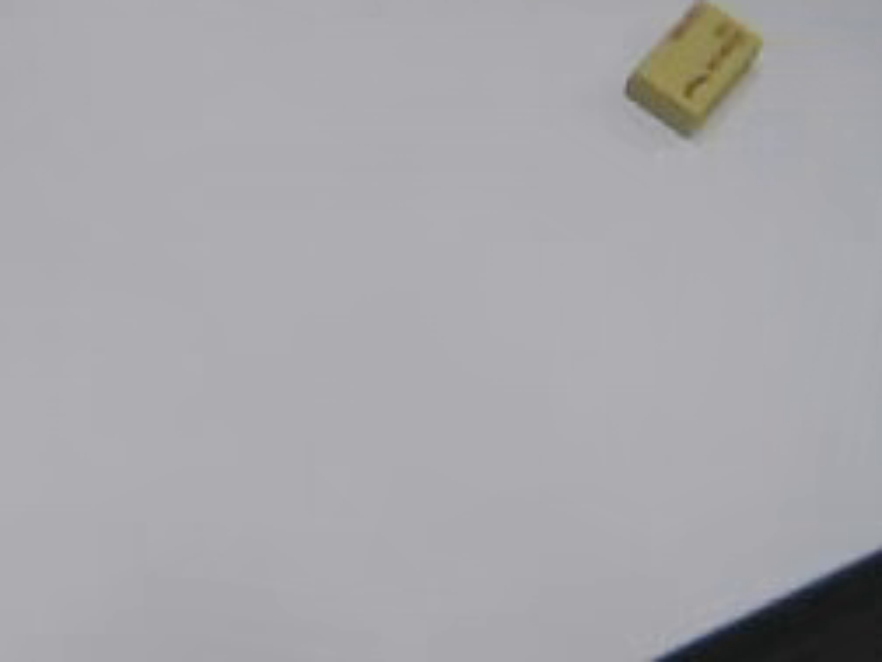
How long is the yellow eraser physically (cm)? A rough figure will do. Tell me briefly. The overall length of the yellow eraser works out to 3 centimeters.
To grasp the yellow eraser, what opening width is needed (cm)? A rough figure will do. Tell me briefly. The span of the yellow eraser from edge to edge is 2 centimeters.
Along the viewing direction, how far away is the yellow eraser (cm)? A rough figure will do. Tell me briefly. Seen from the camera, the yellow eraser lies at a depth of 45 centimeters.
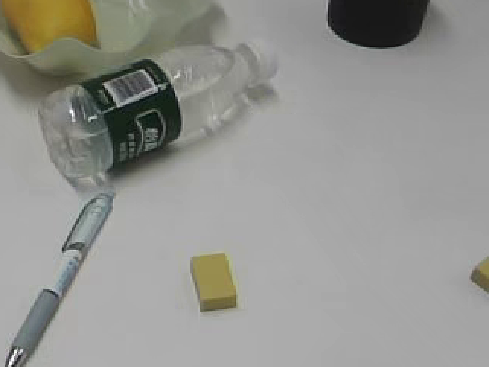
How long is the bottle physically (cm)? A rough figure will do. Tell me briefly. The overall length of the bottle works out to 17 centimeters.
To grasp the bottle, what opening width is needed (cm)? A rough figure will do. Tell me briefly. The span of the bottle from edge to edge is 5 centimeters.
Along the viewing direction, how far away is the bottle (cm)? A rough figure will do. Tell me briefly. Seen from the camera, the bottle lies at a depth of 47 centimeters.
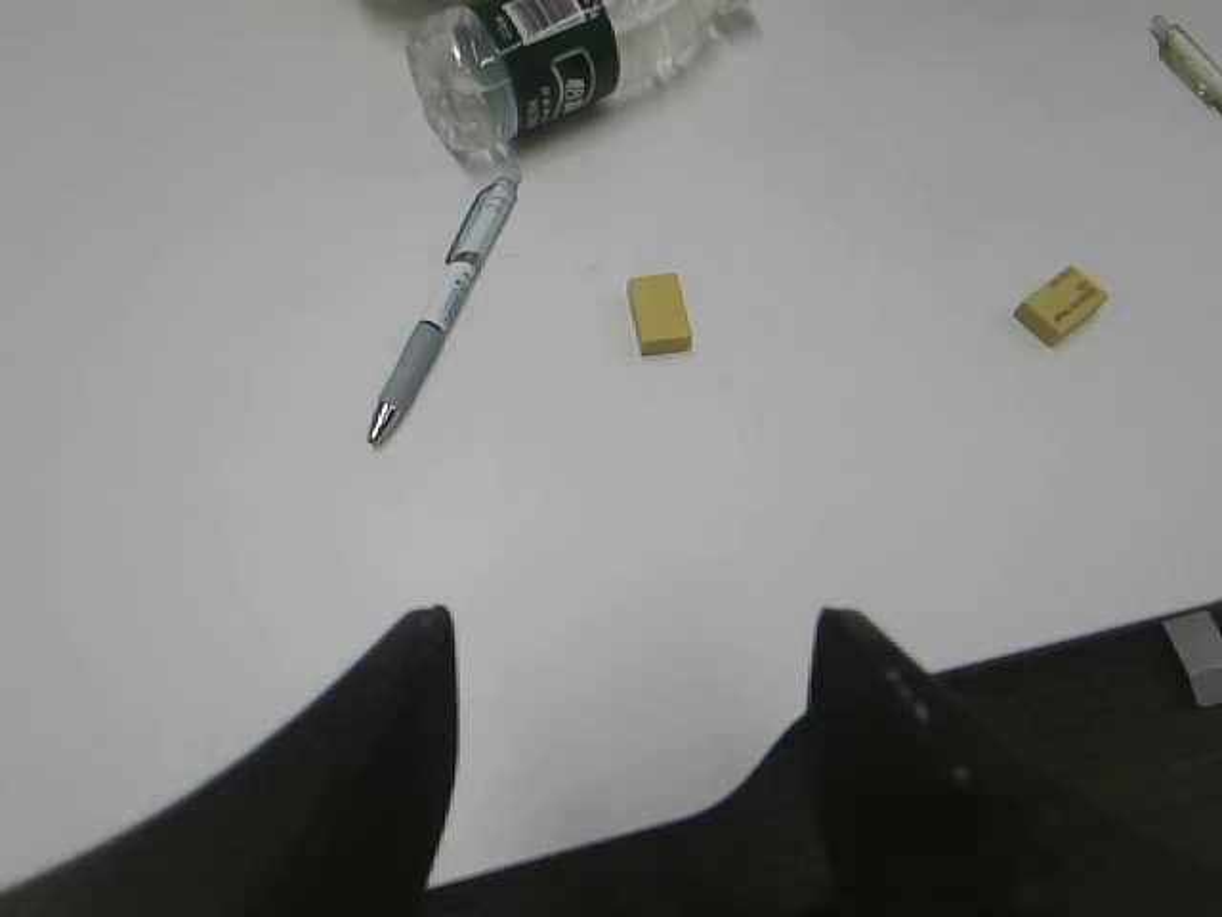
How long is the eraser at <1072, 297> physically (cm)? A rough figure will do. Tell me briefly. The overall length of the eraser at <1072, 297> works out to 3 centimeters.
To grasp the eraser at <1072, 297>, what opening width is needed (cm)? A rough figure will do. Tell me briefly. The span of the eraser at <1072, 297> from edge to edge is 2 centimeters.
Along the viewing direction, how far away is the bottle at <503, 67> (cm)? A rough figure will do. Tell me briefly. Seen from the camera, the bottle at <503, 67> lies at a depth of 40 centimeters.
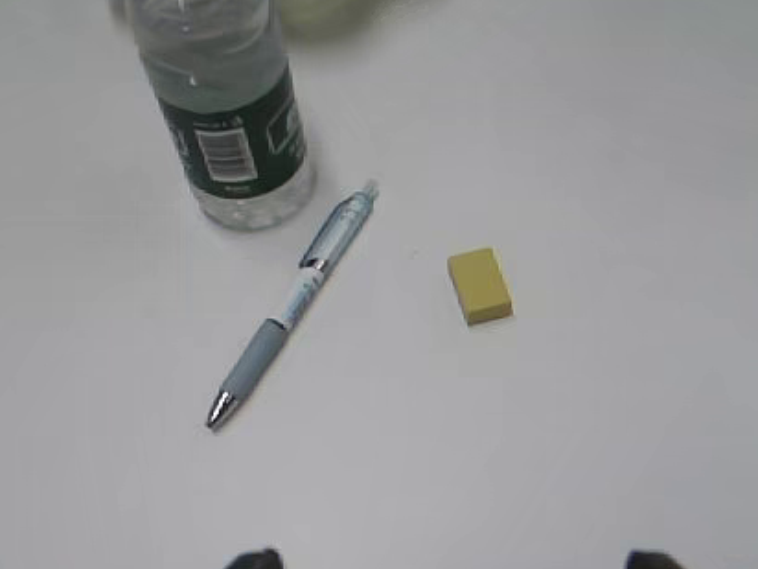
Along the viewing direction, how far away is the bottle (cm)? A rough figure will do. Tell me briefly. Seen from the camera, the bottle lies at a depth of 35 centimeters.
